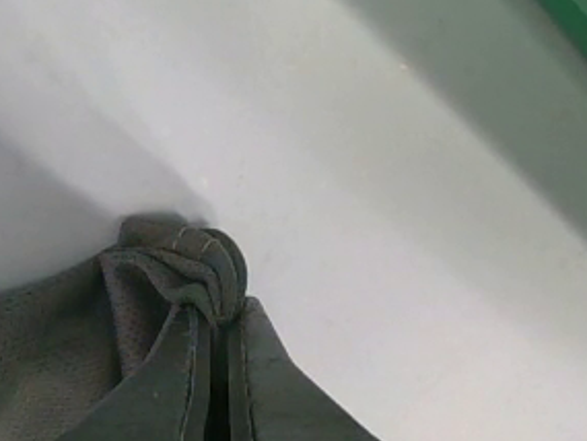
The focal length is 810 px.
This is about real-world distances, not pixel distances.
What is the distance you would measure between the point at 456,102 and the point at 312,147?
0.100 ft

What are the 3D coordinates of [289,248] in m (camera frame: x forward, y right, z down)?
(0.161, -0.001, 0.006)

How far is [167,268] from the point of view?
5.69 inches

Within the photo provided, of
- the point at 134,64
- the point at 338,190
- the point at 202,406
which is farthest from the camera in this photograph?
the point at 338,190

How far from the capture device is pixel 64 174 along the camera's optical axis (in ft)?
0.457

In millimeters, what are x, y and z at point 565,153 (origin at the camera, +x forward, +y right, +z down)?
(174, 57, -14)

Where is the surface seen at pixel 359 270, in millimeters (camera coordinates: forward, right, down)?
(169, 13, 11)

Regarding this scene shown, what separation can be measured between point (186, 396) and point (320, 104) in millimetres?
71

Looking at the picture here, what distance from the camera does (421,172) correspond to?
16.4cm

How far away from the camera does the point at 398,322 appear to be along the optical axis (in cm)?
17.8

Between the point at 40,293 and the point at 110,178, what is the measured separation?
25mm

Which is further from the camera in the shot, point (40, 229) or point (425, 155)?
point (425, 155)

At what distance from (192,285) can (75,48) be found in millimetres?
45

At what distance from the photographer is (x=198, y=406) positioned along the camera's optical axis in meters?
0.094

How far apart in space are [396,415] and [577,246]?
0.184 ft

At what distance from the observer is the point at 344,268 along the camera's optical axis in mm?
168

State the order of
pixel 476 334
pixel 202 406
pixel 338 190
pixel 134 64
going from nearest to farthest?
pixel 202 406, pixel 134 64, pixel 338 190, pixel 476 334

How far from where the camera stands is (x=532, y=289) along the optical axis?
0.187 metres

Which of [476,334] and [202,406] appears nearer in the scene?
[202,406]

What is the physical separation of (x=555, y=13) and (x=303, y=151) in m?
0.055

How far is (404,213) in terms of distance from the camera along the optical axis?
16.7cm

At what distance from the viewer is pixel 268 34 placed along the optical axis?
0.465ft
